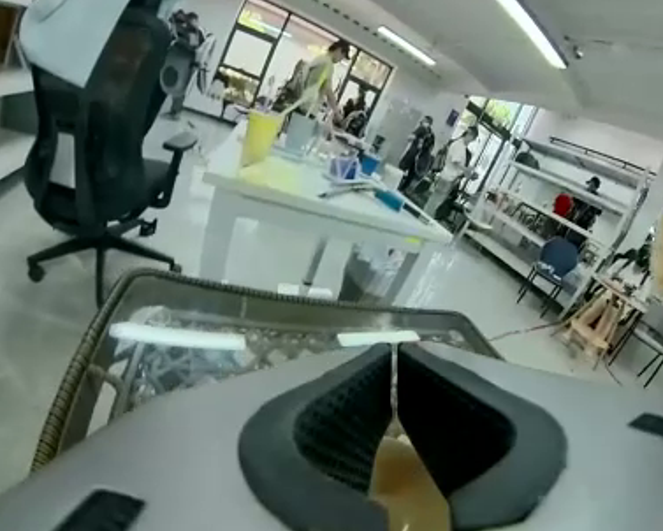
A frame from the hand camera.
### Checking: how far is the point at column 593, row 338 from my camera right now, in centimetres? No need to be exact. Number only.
152

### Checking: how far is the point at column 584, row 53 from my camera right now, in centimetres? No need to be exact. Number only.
144

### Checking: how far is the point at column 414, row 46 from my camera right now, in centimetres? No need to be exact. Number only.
323

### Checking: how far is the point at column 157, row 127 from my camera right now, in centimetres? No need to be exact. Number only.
297

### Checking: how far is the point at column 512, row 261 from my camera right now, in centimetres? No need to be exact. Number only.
312

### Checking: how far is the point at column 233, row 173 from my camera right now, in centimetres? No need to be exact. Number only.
47

